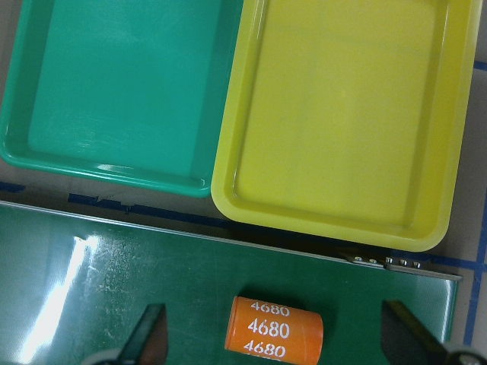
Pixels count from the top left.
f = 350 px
Is the plain orange cylinder less than 8 inches away from the gripper tips or not? Answer: Yes
